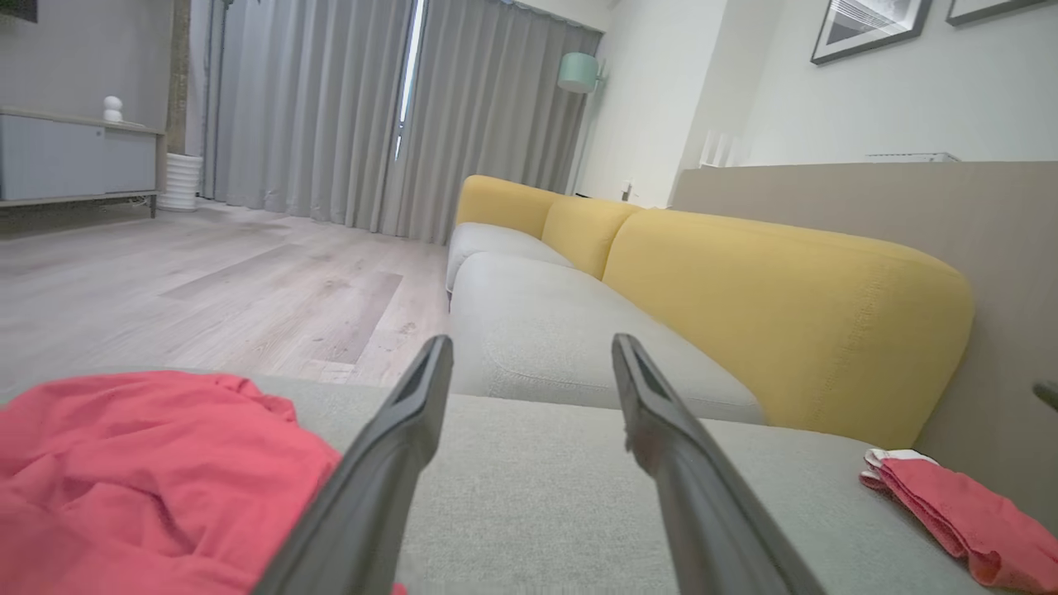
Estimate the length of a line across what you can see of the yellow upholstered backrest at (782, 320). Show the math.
True size ~ 40.2 cm
Endpoints: (764, 409), (801, 229)
Size in pixels = sqrt((801 - 764)**2 + (409 - 229)**2) = 184 px
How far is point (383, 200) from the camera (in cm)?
342.7
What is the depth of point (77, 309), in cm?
111.4
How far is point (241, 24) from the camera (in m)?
2.862
